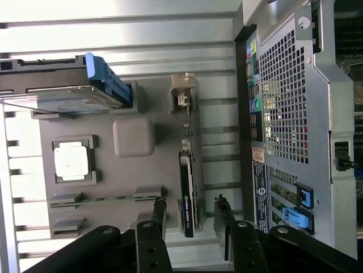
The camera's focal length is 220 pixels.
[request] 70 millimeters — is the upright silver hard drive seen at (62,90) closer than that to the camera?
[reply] No.
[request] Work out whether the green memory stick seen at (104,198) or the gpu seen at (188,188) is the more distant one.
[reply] The green memory stick.
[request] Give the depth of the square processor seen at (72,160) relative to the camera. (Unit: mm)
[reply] 286 millimeters.
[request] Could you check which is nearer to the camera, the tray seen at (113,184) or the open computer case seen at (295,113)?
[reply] The open computer case.
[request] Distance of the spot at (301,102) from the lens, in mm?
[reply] 178 millimeters.
